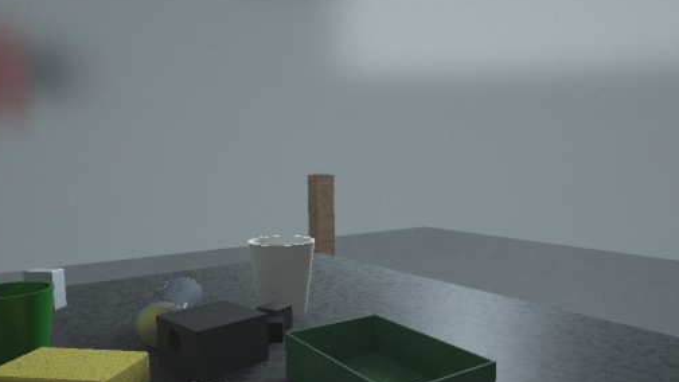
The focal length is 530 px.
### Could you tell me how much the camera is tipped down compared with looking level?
3 deg

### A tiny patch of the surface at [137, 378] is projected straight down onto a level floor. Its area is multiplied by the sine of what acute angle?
1 deg

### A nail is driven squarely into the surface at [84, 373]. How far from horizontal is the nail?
90 deg

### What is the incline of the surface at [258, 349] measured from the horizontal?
90 deg

